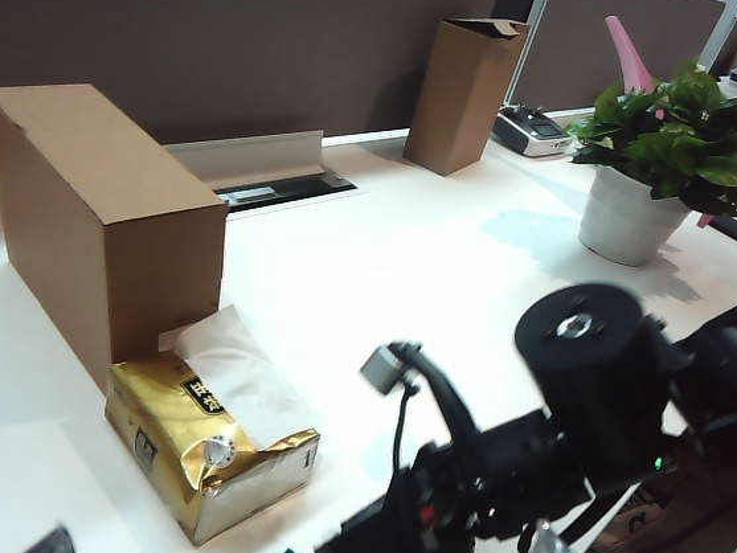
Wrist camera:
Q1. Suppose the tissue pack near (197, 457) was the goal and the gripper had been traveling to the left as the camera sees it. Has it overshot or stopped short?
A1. Stopped short

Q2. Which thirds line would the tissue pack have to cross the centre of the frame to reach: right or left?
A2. Right

